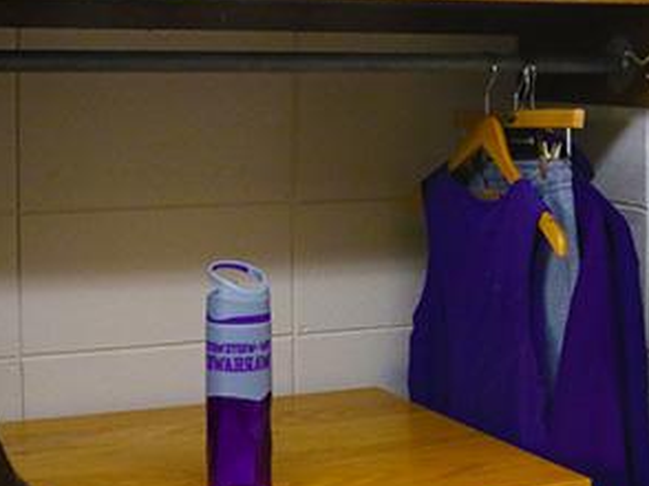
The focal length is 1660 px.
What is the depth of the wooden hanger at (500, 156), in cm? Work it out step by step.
Edge pixels: (449, 157), (568, 250)
Physical size ≈ 19.4 cm
Size in pixels = √((568 − 449)² + (250 − 157)²) = 151 px
Depth = focal length × physical size ÷ size in pixels = 1660 × 19.4 ÷ 151 = 213.3 cm
